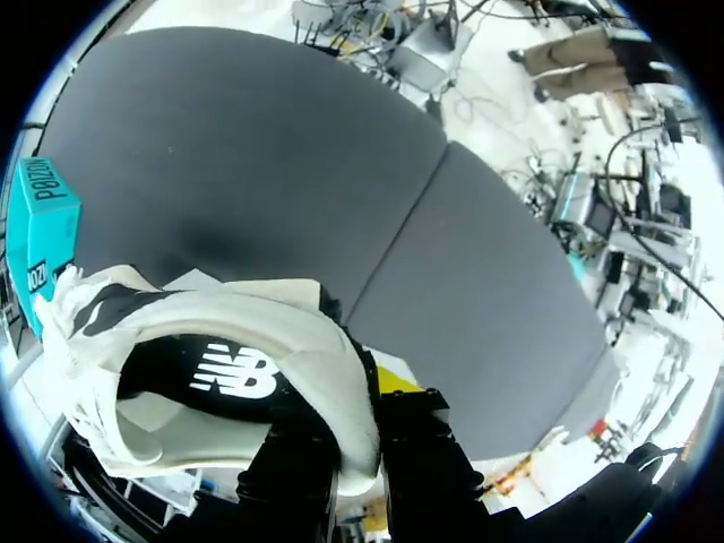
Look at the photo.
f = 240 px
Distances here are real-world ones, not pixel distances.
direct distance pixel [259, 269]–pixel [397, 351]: 25.5 cm.
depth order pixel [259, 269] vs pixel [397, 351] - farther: Pixel [397, 351].
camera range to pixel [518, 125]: 104.8 cm.
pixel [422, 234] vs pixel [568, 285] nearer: Pixel [422, 234].
